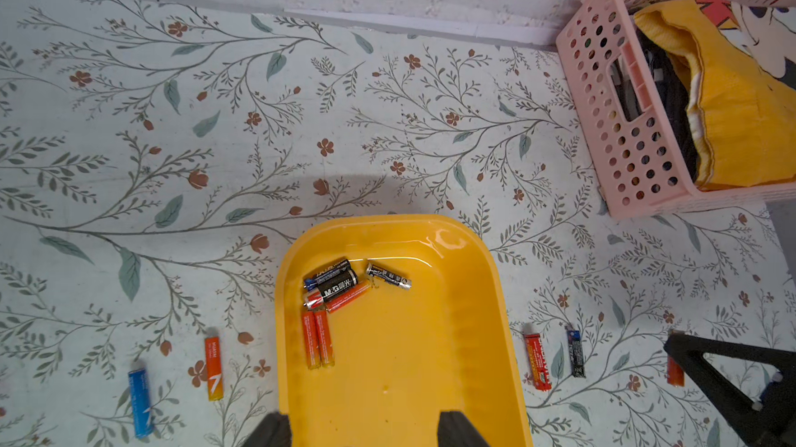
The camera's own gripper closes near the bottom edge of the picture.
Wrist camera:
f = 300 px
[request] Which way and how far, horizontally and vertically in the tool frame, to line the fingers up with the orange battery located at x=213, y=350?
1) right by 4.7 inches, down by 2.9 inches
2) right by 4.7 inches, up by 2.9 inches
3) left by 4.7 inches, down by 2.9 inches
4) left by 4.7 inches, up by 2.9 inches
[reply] 3
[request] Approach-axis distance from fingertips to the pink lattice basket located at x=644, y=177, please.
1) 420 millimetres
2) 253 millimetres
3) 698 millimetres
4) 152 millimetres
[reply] 2
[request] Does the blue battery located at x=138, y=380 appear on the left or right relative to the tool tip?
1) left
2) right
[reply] 1
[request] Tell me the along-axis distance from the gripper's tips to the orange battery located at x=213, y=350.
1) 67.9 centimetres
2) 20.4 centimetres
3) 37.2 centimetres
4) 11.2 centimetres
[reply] 4
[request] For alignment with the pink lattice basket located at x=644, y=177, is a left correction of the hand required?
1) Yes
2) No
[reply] 2
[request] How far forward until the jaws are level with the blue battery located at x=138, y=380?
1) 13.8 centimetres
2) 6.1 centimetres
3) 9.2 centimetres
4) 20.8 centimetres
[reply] 3
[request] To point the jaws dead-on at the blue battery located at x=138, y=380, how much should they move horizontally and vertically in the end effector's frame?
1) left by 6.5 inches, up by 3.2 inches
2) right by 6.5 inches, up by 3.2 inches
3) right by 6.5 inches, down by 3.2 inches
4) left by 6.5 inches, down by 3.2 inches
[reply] 4
